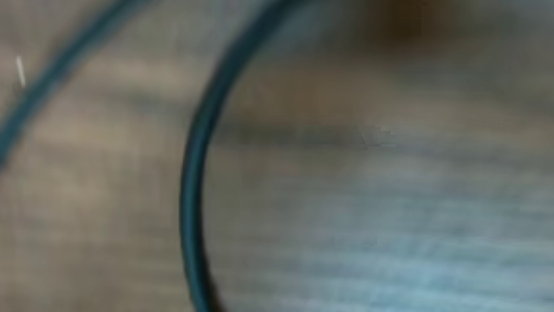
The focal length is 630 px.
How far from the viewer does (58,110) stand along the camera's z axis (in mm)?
137

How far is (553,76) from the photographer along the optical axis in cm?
11.1

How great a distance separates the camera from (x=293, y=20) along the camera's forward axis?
0.393 feet

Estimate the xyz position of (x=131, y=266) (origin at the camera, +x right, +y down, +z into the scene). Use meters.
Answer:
(-0.031, 0.025, 0.145)

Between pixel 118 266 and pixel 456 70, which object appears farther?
pixel 118 266

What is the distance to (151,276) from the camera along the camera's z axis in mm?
145

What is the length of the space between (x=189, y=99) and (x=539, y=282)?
81mm

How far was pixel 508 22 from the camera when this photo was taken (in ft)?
0.361

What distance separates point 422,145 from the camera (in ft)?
0.396

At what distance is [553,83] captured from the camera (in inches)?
4.38

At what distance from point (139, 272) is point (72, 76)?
0.044 m

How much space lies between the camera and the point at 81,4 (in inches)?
5.06

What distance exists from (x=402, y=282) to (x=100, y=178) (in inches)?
2.64

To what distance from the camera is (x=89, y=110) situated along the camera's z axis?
5.32 inches

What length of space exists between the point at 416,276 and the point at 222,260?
0.042 m

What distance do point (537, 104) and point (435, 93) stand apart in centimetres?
1.9

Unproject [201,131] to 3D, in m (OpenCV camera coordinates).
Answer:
(-0.014, -0.004, 0.131)

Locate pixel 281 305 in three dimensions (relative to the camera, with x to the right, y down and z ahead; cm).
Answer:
(0.1, 3.3, 13.9)

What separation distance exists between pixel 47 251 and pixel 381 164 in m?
0.078

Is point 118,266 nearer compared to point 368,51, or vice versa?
point 368,51

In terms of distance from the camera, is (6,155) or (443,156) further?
(6,155)
